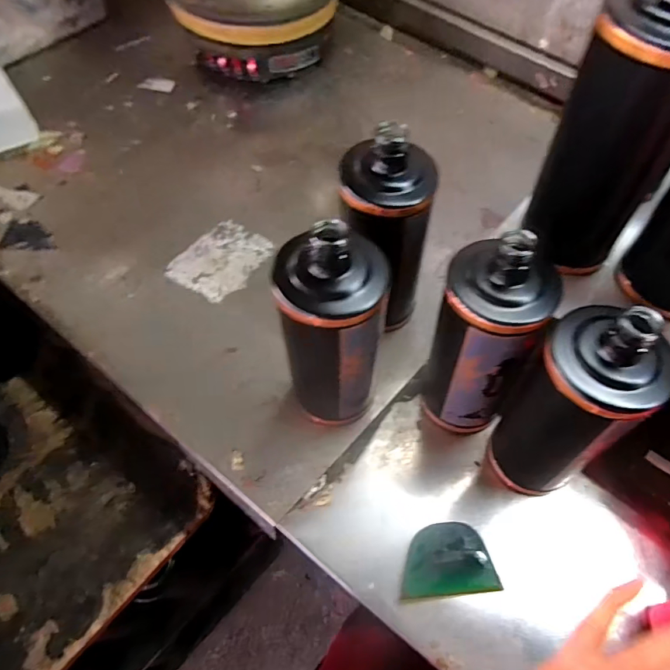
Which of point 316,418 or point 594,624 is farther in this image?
point 316,418

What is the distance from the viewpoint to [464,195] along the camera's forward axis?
58.6cm

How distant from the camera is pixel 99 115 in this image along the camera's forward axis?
67.3 centimetres

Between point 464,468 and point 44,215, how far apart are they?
21.29 inches

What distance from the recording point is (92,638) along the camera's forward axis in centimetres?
42.9

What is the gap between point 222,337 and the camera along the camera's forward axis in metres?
0.489

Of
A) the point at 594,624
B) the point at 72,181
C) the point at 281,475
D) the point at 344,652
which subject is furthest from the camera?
the point at 72,181

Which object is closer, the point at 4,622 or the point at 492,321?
the point at 492,321

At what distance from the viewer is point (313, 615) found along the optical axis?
847 millimetres

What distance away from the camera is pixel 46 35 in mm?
746

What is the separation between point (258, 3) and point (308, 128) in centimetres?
13.8

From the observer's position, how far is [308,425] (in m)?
0.430

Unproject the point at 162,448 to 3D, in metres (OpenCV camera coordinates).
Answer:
(-0.186, 0.131, 0.513)

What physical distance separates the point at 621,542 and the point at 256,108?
0.723 m

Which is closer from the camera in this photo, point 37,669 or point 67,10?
point 37,669

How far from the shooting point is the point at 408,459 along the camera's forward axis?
1.326 ft

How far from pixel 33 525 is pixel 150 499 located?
4.70 inches

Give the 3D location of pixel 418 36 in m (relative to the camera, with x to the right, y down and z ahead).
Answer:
(0.150, -0.489, 0.829)

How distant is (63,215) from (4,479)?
29.9 centimetres

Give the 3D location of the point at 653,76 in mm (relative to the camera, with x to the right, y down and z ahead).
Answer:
(177, -139, 252)

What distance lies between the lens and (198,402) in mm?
445

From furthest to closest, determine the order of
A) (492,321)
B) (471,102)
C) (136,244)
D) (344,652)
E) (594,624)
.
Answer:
(471,102) → (136,244) → (344,652) → (492,321) → (594,624)

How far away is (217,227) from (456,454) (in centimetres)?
38.2
